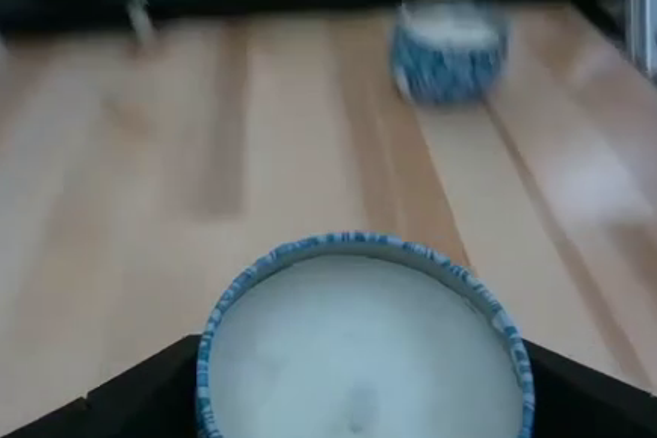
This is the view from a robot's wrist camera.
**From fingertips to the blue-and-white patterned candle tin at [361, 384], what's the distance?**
approximately 1.7 centimeters

